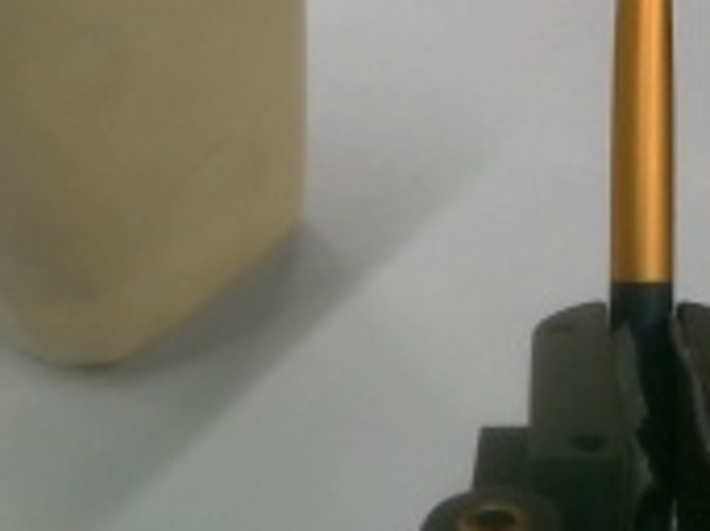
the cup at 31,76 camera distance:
0.159 metres.
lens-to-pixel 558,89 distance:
0.309 metres.
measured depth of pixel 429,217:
0.267 metres.
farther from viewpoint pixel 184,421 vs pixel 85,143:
Pixel 184,421.
